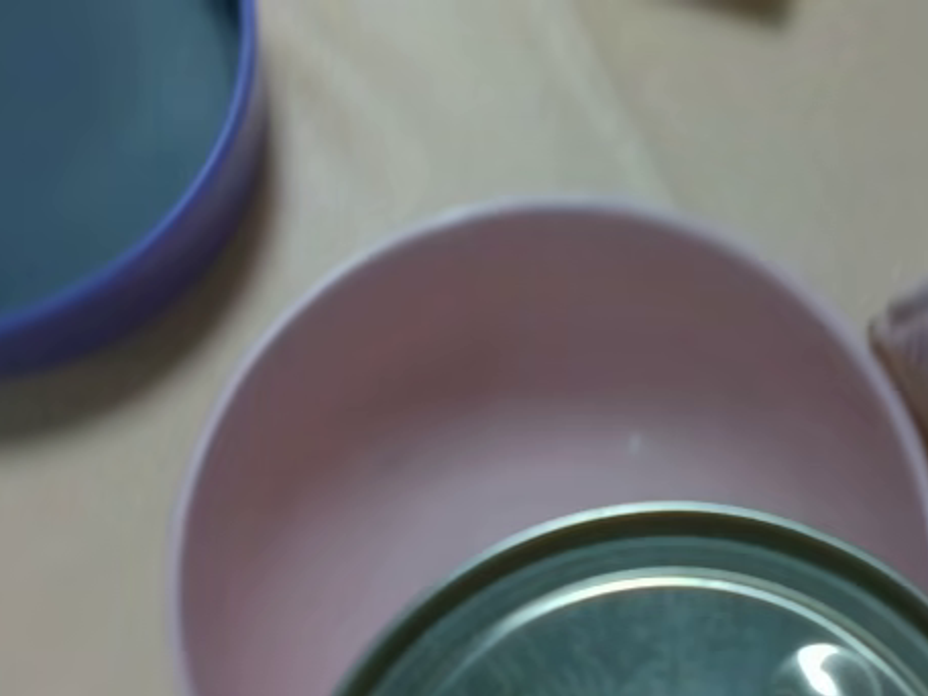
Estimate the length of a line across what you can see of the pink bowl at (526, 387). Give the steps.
Physical size: about 13.9 cm
Edge pixels: (177, 529), (869, 359)
Apparent size = sqrt((869 - 177)^2 + (529 - 359)^2) = 713 px
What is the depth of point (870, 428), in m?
0.258
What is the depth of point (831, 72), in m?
0.343
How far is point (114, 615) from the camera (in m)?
0.288
